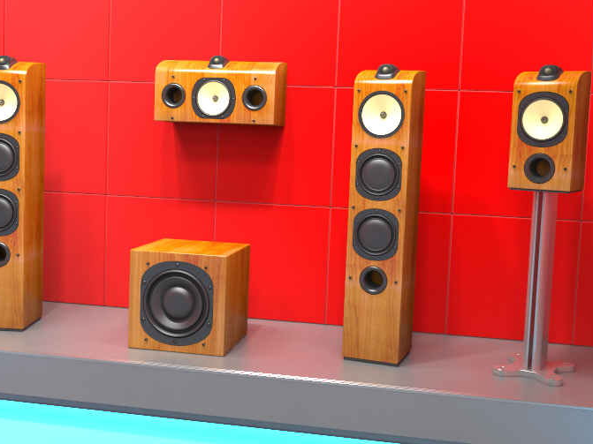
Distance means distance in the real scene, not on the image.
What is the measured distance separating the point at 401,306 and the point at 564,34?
1.27 metres

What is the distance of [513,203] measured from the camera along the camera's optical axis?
315cm

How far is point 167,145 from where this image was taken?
3383 mm

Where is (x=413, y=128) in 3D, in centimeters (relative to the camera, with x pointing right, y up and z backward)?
(40, 32, -271)

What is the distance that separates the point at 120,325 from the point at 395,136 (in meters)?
1.36

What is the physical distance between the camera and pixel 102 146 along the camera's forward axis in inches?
135

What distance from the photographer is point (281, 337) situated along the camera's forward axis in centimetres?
309

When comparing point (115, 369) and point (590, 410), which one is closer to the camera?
point (590, 410)

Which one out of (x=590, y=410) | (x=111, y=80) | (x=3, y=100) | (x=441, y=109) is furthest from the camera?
(x=111, y=80)

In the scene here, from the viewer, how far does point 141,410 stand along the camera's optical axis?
288 centimetres

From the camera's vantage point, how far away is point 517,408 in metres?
2.44

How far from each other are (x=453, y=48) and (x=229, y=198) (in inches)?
44.0

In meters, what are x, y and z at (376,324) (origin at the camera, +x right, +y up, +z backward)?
(0.28, -0.36, -2.76)

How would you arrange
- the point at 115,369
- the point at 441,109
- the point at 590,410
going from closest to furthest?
1. the point at 590,410
2. the point at 115,369
3. the point at 441,109

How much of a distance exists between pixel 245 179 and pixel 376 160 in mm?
802

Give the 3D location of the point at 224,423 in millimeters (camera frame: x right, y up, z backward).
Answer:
(-257, -723, -2828)

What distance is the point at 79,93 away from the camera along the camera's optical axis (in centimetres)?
343

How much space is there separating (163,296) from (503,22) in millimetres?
1691

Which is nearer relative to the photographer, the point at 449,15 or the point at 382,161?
the point at 382,161

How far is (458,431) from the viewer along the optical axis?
8.12 ft

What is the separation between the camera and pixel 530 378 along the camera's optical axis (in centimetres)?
268

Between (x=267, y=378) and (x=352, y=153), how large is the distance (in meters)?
0.82
